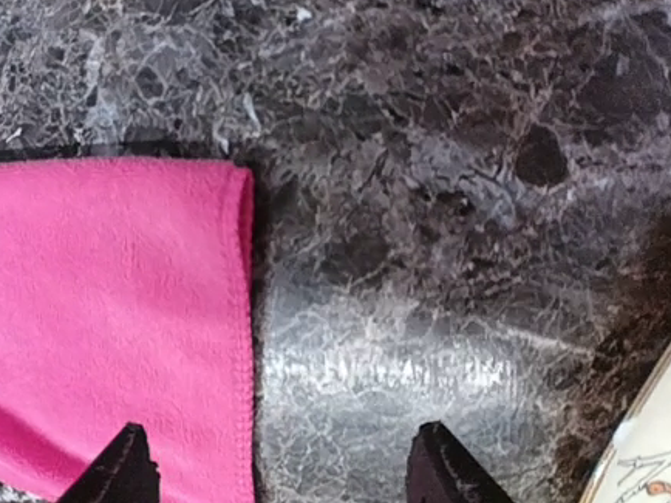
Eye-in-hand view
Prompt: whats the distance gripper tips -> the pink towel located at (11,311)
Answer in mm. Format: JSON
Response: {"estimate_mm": 132}

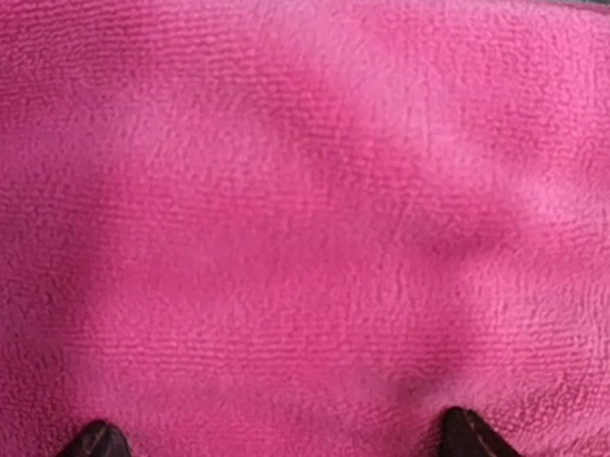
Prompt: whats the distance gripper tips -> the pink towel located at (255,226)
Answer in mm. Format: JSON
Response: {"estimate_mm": 44}

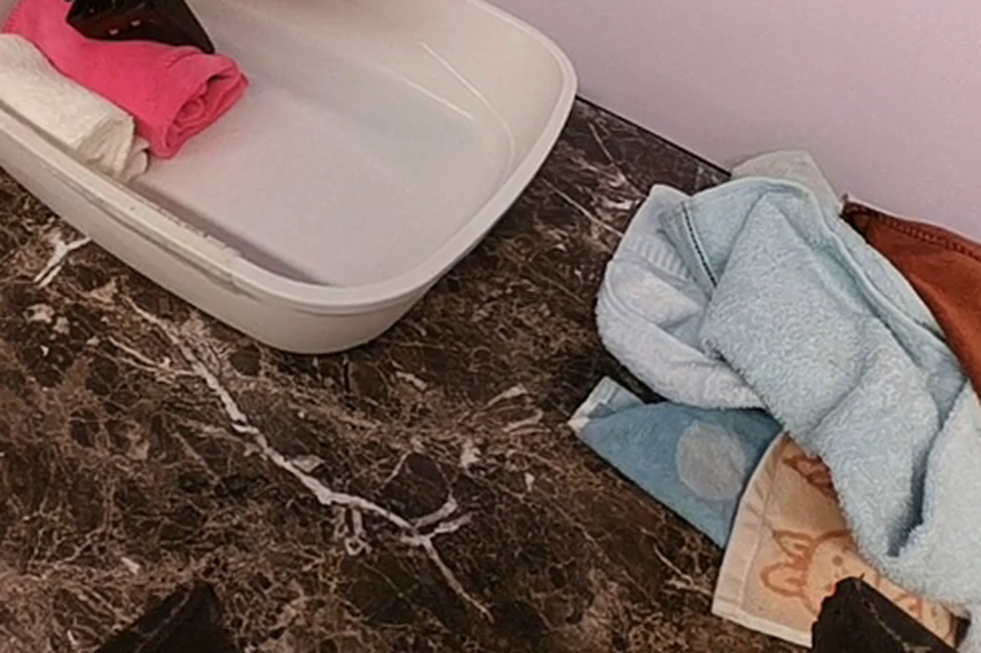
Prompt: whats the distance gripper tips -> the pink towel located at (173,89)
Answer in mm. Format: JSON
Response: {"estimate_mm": 344}

